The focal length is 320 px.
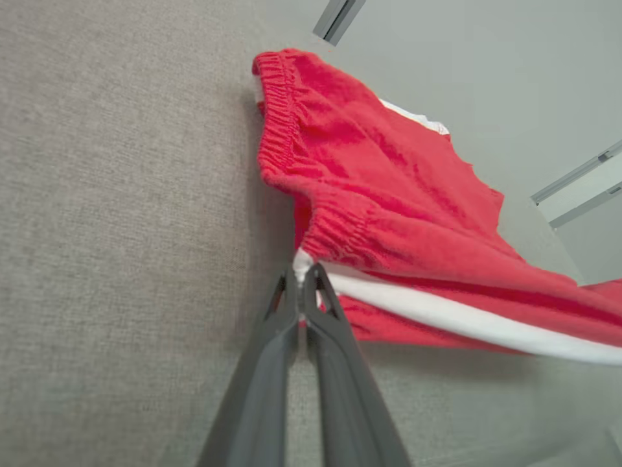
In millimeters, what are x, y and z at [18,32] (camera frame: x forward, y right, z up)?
(138, -139, 96)

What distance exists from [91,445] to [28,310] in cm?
4.8

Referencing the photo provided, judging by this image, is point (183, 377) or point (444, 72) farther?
point (444, 72)

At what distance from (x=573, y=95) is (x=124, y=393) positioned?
101.3 centimetres

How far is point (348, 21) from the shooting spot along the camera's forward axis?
1.748 feet

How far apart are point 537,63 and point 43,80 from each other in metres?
0.858

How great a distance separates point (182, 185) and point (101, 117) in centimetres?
4.8

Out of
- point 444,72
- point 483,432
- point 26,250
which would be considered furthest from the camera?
point 444,72

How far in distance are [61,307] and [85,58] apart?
126 millimetres

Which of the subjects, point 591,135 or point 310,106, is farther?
point 591,135

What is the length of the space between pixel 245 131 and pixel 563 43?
0.786m

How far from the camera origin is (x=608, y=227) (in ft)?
2.784

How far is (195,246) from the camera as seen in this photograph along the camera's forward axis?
14.3 cm

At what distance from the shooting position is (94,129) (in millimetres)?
139

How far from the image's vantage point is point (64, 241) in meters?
0.115

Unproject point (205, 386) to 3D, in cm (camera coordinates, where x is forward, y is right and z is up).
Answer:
(12.0, -4.0, -5.8)

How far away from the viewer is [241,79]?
212 mm

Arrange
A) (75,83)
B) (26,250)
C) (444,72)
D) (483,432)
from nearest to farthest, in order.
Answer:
1. (26,250)
2. (75,83)
3. (483,432)
4. (444,72)

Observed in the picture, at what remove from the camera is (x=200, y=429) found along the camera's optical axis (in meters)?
0.112

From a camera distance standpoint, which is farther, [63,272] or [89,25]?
[89,25]

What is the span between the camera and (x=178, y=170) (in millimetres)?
153

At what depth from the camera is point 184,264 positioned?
13.6cm

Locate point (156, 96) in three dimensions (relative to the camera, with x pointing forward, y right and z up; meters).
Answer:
(0.165, -0.083, 0.073)
